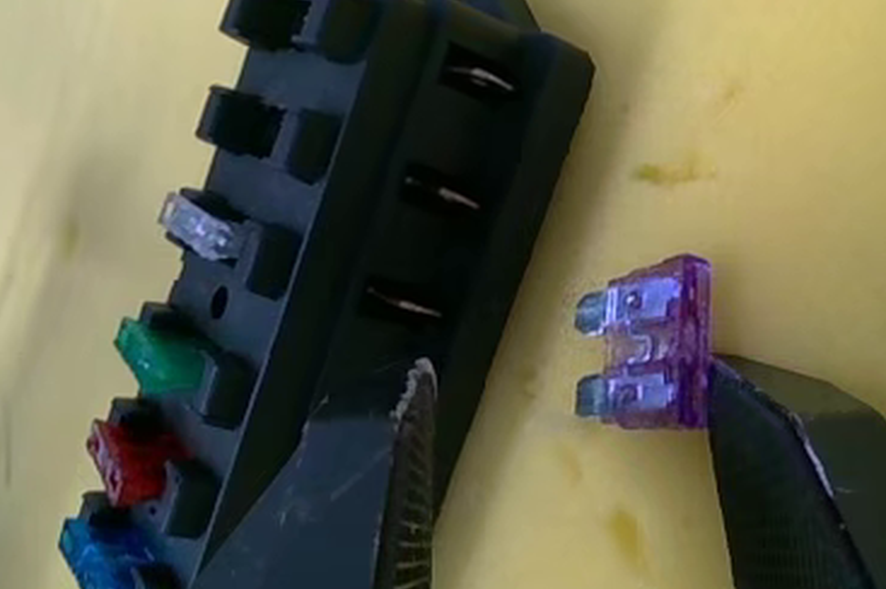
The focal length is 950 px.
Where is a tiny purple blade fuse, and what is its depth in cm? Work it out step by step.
Pixel: (648, 317)
Edge pixels: (642, 271), (642, 428)
Size in the image = 428 - 271 = 157 px
True size ≈ 1.7 cm
Depth = focal length * true size / size in the image = 950 * 1.7 / 157 = 10.3 cm
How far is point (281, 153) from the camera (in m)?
0.115
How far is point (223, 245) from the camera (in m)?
0.126
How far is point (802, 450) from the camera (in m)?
0.073
